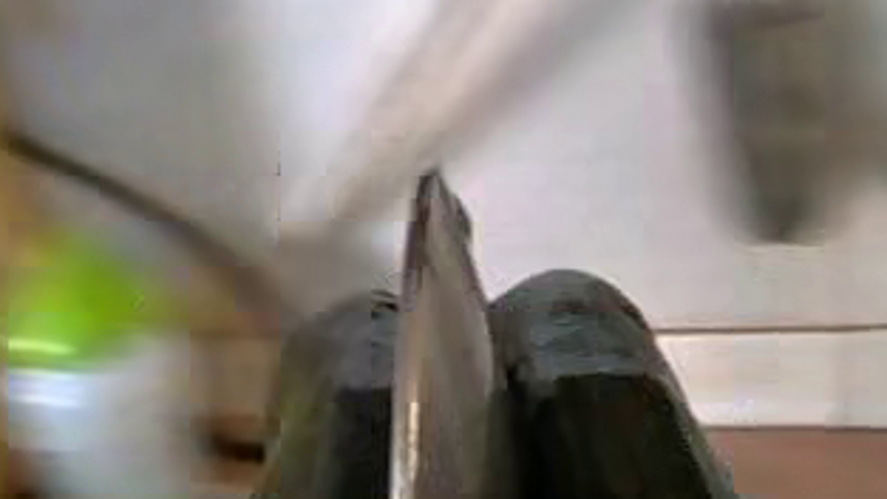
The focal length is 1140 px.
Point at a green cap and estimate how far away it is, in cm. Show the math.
Pixel: (77, 307)
Edges: (42, 246), (101, 362)
Size in the image = sqrt((101 - 42)^2 + (362 - 246)^2) = 130 px
Actual size: about 4.1 cm
Distance = focal length * actual size / size in the image = 1140 * 4.1 / 130 = 36.0 cm
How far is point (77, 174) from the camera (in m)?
0.431
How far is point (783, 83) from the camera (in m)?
0.279
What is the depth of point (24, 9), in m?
0.419
